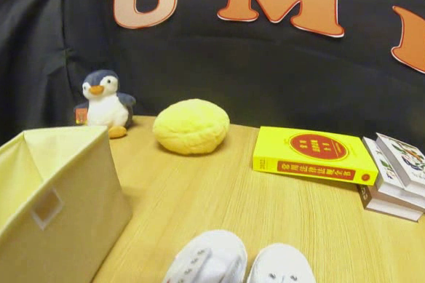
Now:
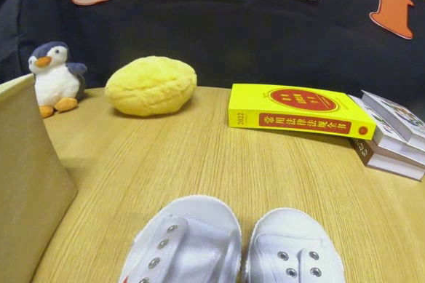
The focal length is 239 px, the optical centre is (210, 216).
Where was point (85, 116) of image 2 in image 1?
[134, 146]
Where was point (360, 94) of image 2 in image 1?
[374, 136]
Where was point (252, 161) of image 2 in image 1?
[267, 202]
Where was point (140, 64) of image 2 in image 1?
[182, 108]
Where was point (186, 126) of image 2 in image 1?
[218, 167]
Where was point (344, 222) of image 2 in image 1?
[331, 255]
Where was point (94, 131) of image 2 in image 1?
[143, 163]
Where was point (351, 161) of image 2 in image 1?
[351, 204]
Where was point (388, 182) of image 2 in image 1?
[383, 224]
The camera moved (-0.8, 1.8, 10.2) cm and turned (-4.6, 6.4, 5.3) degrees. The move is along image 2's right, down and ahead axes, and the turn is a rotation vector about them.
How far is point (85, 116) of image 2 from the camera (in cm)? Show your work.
Same point in image 1: (134, 146)
Lens distortion: too large to triangulate
Depth ≈ 40.9 cm
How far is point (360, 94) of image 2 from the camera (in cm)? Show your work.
Same point in image 1: (374, 136)
Lens distortion: too large to triangulate
Depth ≈ 48.2 cm
